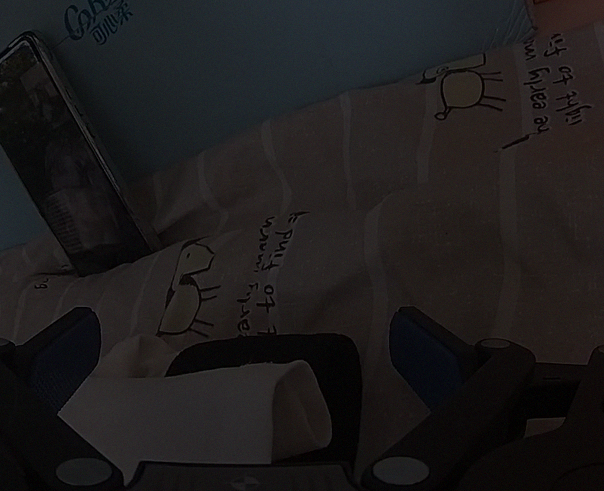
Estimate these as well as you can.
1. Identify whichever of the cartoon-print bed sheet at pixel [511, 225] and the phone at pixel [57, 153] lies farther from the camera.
The phone
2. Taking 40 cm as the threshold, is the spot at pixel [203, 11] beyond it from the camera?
No
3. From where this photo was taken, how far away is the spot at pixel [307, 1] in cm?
25.9 cm
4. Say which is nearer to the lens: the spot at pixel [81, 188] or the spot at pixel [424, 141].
The spot at pixel [424, 141]
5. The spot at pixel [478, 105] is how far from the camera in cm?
23.9 cm
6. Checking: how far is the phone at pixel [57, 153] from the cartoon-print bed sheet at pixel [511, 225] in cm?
25.8 cm
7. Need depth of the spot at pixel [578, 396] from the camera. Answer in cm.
7.7 cm
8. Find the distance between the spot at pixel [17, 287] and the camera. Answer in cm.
35.6 cm
